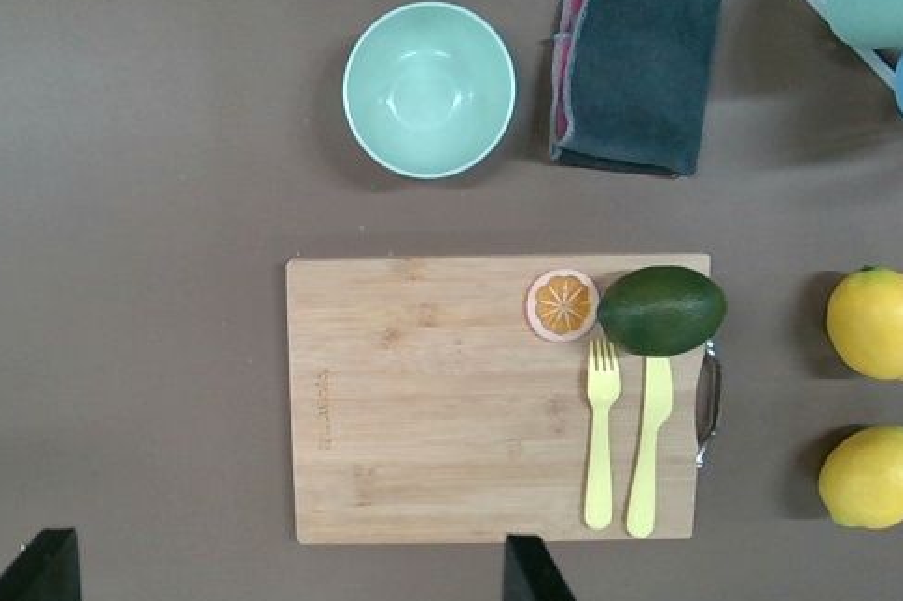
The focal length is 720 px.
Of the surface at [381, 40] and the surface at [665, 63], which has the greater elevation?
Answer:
the surface at [381, 40]
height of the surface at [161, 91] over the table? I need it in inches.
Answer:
about 0 inches
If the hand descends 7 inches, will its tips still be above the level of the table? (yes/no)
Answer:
yes
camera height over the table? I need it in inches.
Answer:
about 23 inches
